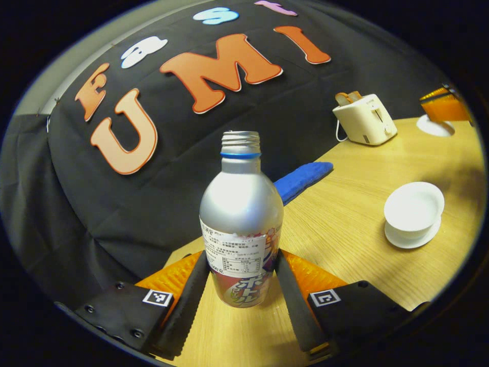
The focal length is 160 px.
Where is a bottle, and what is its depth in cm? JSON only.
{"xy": [242, 208], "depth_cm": 9.0}
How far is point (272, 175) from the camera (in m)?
0.534
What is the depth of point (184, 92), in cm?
40.6
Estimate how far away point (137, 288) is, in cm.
6.2
